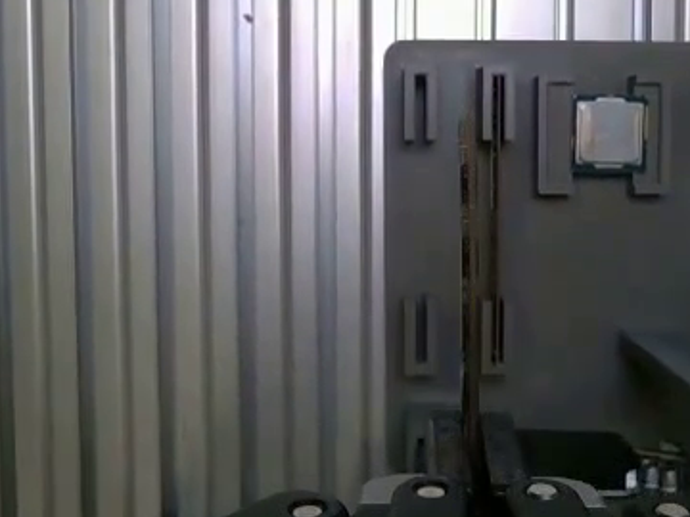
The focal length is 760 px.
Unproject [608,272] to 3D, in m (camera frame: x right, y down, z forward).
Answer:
(0.129, 0.007, 0.363)

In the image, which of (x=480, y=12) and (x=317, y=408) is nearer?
(x=480, y=12)

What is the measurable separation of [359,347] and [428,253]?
0.193 ft

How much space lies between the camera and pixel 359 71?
364 mm

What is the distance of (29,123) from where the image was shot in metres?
0.376

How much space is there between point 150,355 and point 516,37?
0.238 metres

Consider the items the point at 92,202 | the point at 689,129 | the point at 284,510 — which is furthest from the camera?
the point at 92,202

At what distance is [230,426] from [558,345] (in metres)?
0.168

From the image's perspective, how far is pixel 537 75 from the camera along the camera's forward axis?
1.136 feet

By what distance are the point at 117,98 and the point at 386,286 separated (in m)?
0.159

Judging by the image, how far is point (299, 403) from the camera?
1.272 feet

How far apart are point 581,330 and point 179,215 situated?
205 mm

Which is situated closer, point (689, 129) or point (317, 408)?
point (689, 129)

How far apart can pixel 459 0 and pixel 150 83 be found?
0.155 metres

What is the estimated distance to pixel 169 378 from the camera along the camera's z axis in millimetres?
390

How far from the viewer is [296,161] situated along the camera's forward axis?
1.221 ft

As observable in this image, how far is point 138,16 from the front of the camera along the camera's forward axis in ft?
1.206

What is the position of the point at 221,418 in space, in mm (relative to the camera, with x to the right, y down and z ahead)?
(-61, 79, 391)

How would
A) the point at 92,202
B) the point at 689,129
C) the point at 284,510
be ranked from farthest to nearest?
1. the point at 92,202
2. the point at 689,129
3. the point at 284,510

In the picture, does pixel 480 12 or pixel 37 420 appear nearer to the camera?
pixel 480 12

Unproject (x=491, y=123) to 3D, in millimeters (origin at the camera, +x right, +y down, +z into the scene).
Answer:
(68, -62, 342)

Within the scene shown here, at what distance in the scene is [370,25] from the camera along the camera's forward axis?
362mm

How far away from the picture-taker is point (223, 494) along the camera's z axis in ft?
1.299
